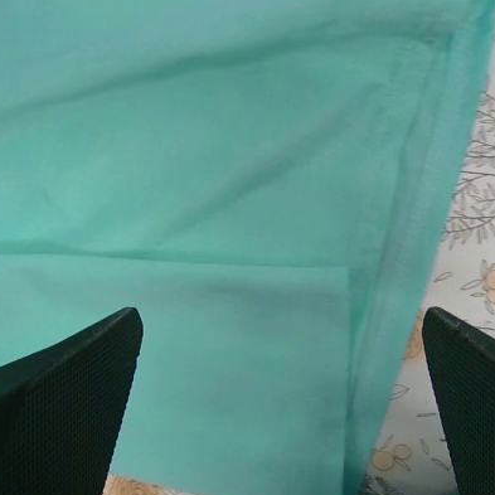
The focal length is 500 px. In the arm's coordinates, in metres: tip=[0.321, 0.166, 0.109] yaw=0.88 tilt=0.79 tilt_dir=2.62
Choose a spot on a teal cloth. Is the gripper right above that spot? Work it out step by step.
Teal cloth: at (213, 140)
Spot straight below the gripper: (315, 277)
Error right in the picture ~ -0.050 m
Error up in the picture ~ 0.067 m
Picture right, in the arm's axes = (cos(yaw), sin(yaw)) = (cos(0.88), sin(0.88)) = (0.637, 0.771)
Picture up, in the arm's axes = (-sin(yaw), cos(yaw)) = (-0.771, 0.637)
Move = error right * picture right + error up * picture up = -0.050 * (0.637, 0.771) + 0.067 * (-0.771, 0.637) = (-0.084, 0.004) m
Goal = tip + move = (0.321, 0.166) + (-0.084, 0.004) = (0.237, 0.170) m
Distance to move = sqrt((-0.084)**2 + 0.004**2) = 0.084 m
Lined up (within 0.02 m)? 0.084 >= 0.02, so no
